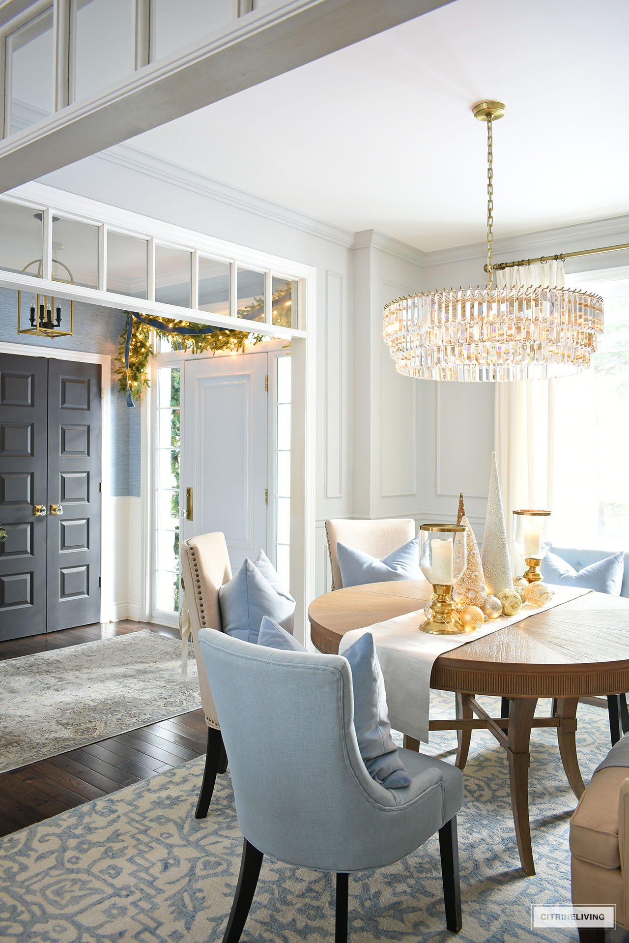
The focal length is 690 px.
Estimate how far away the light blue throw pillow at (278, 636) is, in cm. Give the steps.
Opposite edges: (258, 639), (306, 650)
Real span ≈ 14.0 cm
Span in pixels = √((306 - 258)² + (650 - 639)²) = 49 px
Distance from the camera = focal length × real span / span in pixels = 690 × 14.0 / 49 = 197.1 cm
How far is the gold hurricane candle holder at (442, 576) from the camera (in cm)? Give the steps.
Opposite edges: (442, 523), (442, 634)
Real span ≈ 36.7 cm
Span in pixels = 634 - 523 = 111 px
Distance from the camera = focal length × real span / span in pixels = 690 × 36.7 / 111 = 228.1 cm
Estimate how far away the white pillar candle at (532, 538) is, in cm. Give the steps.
Opposite edges: (533, 512), (530, 557)
Real span ≈ 18.1 cm
Span in pixels = √((533 - 530)² + (557 - 512)²) = 45 px
Distance from the camera = focal length × real span / span in pixels = 690 × 18.1 / 45 = 277.5 cm
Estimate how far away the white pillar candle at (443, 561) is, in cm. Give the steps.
Opposite edges: (442, 540), (442, 584)
Real span ≈ 14.6 cm
Span in pixels = 584 - 540 = 44 px
Distance from the camera = focal length × real span / span in pixels = 690 × 14.6 / 44 = 229.0 cm
